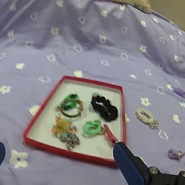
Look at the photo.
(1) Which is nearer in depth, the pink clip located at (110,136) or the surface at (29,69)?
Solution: The nearer one is the pink clip located at (110,136).
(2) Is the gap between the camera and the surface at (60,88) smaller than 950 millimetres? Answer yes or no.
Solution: Yes.
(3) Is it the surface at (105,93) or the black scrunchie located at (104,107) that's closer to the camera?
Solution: That's the black scrunchie located at (104,107).
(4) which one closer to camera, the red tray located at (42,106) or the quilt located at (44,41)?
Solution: It looks like the red tray is nearer.
